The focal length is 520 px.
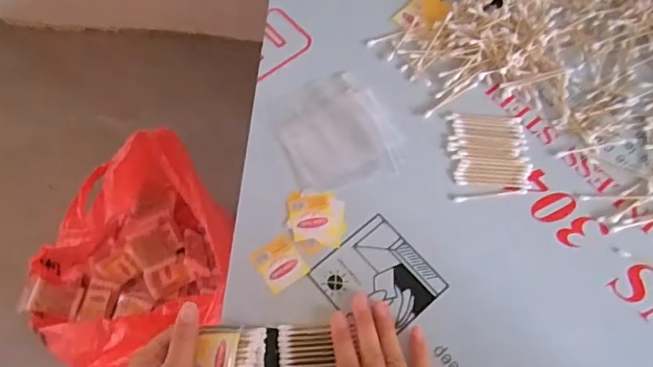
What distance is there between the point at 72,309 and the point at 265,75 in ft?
1.812

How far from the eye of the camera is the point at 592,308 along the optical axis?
459 mm

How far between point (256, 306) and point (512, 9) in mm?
415

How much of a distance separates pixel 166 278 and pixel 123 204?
0.599 feet

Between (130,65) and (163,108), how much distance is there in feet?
0.367

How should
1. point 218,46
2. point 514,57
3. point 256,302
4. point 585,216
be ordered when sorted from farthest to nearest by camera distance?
point 218,46 > point 514,57 > point 585,216 > point 256,302

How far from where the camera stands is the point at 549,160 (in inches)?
20.68

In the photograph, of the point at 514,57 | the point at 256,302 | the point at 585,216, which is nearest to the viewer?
the point at 256,302

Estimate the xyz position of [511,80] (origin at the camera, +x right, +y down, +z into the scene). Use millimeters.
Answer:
(198, -110, 552)

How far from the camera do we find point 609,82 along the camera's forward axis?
1.865 feet

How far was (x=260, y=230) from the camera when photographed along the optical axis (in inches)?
18.94

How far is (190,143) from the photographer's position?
1.194 meters

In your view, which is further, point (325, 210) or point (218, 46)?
point (218, 46)

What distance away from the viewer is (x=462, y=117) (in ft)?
1.755

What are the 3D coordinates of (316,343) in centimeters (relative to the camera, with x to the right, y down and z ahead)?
(-0.8, 13.4, 43.5)

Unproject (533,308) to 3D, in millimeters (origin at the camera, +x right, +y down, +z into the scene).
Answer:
(189, 114, 473)

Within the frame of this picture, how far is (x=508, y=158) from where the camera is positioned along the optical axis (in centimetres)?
52.1

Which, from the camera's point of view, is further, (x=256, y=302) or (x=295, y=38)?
(x=295, y=38)

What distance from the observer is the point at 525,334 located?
0.471 meters

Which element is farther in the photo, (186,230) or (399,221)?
(186,230)

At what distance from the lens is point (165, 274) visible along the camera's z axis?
0.863 m

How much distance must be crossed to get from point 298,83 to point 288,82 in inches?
0.43

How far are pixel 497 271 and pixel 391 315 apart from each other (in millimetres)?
116
